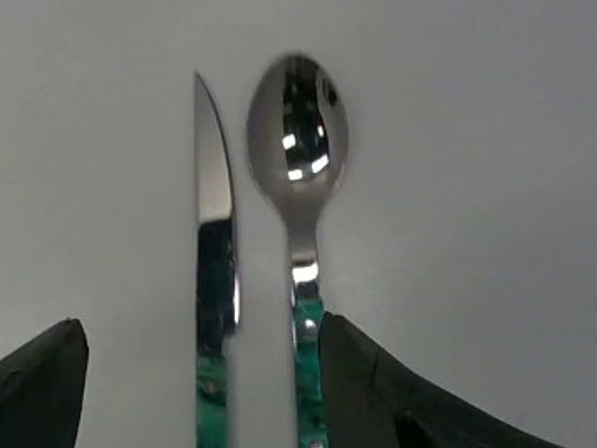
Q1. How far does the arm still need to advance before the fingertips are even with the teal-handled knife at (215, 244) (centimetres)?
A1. 9.4 centimetres ahead.

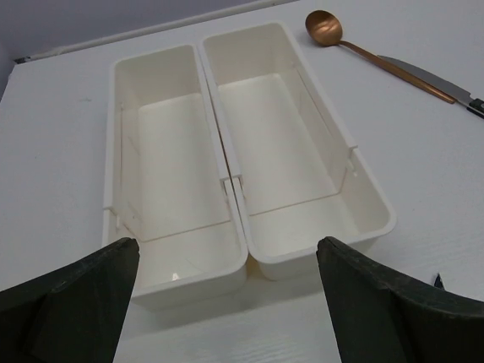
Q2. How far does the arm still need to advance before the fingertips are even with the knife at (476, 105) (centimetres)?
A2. 19.8 centimetres ahead.

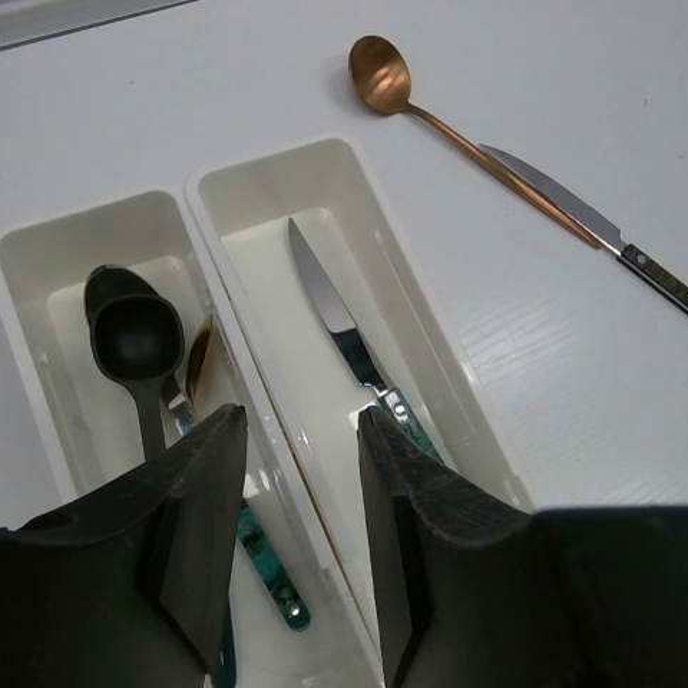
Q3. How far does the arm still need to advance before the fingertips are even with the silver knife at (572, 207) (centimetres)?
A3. 23.3 centimetres ahead.

